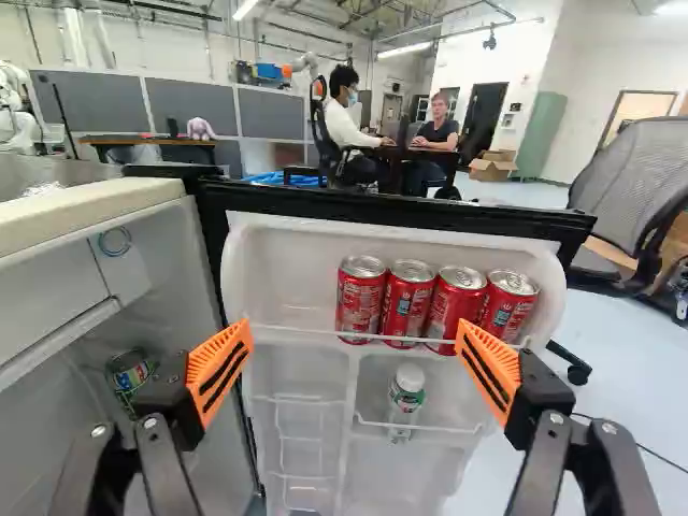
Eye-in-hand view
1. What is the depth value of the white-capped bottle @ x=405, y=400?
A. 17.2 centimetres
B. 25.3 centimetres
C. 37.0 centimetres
C. 37.0 centimetres
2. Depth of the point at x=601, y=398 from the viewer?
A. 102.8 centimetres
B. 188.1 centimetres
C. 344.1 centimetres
A. 102.8 centimetres
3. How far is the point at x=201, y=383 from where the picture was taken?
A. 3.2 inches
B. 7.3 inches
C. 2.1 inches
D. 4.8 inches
D. 4.8 inches
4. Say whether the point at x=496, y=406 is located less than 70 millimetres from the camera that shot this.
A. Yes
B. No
B. No
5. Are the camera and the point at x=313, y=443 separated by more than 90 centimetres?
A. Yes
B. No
B. No
